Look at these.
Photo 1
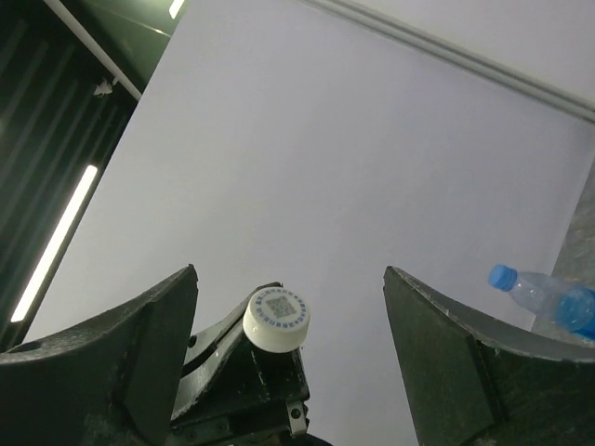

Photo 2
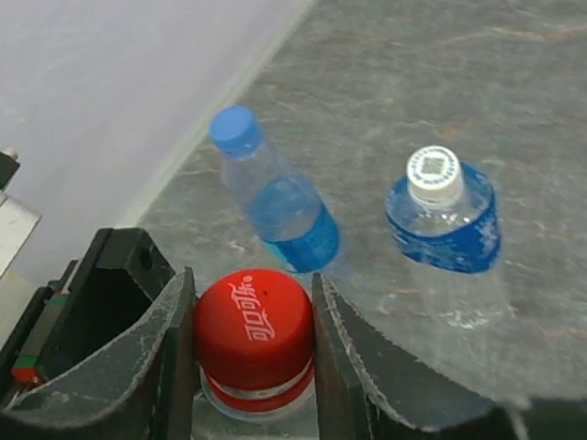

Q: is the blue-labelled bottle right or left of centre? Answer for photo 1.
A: right
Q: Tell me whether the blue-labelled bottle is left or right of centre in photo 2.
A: right
